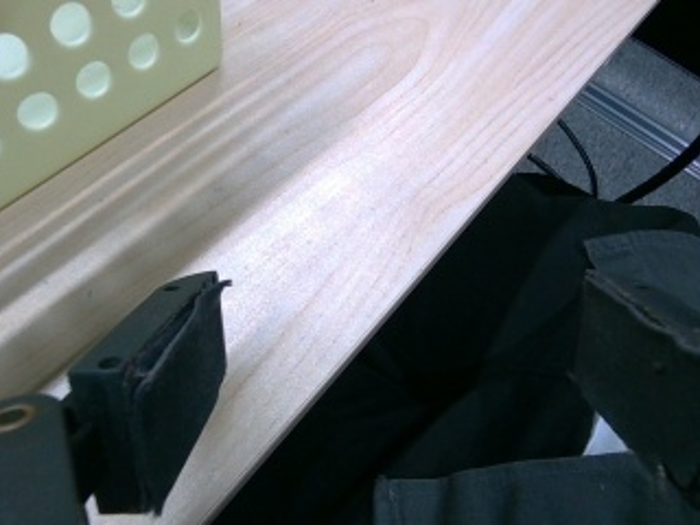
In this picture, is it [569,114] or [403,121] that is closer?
[403,121]

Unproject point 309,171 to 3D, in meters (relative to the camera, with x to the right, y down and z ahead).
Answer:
(-0.012, -0.027, 0.141)

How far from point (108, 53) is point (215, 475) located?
0.103 m

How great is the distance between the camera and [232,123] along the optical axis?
145 millimetres

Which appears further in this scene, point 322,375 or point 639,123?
point 639,123

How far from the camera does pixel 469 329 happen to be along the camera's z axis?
0.252 m

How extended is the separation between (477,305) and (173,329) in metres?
0.208

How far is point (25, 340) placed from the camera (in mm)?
109

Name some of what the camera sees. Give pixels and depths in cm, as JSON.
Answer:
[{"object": "cream perforated basket", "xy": [29, 99], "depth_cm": 10.9}]

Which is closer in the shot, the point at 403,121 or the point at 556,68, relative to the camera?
the point at 403,121

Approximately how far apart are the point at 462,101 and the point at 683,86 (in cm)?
148.2

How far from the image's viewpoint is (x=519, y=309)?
0.255 m

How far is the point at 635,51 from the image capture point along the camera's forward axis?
4.309 ft

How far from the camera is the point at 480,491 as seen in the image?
0.195 metres

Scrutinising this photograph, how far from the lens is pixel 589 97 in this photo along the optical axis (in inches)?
47.46

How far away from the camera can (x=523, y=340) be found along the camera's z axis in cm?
24.6

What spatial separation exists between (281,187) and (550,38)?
0.432ft

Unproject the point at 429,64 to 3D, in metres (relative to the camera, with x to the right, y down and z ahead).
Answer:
(0.029, -0.071, 0.170)
